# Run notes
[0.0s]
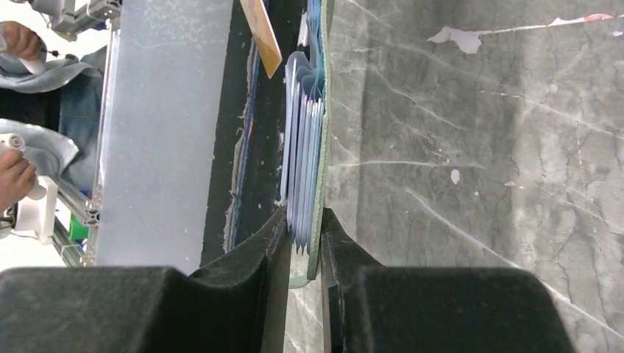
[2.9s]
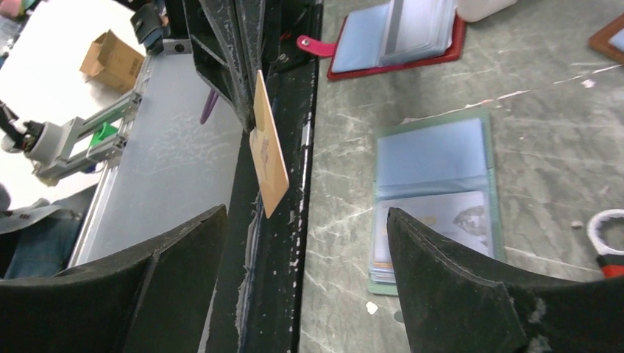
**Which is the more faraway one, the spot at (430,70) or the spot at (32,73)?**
I'd go with the spot at (32,73).

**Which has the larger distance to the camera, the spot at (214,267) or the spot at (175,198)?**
The spot at (175,198) is further away.

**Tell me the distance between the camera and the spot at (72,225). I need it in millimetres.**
About 947 millimetres.

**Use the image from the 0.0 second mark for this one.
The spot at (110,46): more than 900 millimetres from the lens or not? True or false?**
False.

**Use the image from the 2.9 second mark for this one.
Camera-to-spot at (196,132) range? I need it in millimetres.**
It's about 541 millimetres away.

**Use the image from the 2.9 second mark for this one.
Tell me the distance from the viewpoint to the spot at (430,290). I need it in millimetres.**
Depth: 90 millimetres.

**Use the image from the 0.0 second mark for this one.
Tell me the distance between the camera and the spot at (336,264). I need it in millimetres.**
Approximately 80 millimetres.

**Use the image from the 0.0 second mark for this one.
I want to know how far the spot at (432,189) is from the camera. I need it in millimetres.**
The camera is 198 millimetres from the spot at (432,189).

